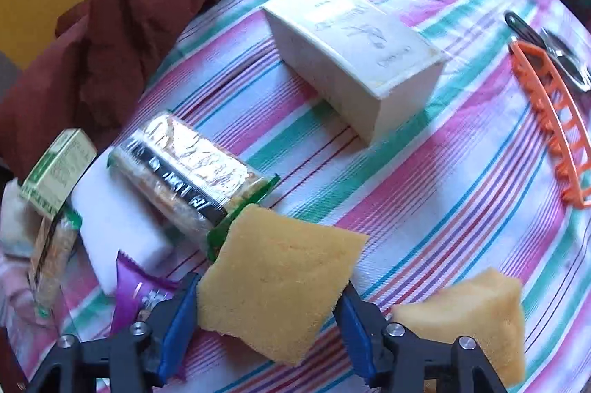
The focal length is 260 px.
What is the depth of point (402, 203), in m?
0.12
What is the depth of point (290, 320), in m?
0.10
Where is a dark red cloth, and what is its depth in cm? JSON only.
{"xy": [87, 82], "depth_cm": 16.7}
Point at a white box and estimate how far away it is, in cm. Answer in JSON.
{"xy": [376, 70], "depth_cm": 9.4}
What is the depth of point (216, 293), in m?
0.10
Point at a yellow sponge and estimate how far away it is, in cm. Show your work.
Position in the image: (280, 274)
Opposite edges: (219, 252), (335, 304)
Apparent size = √((335 - 219)² + (304 - 252)²) = 127 px
True size ≈ 5.3 cm
Distance from the camera = focal length · true size / apparent size = 260 · 5.3 / 127 = 10.9 cm
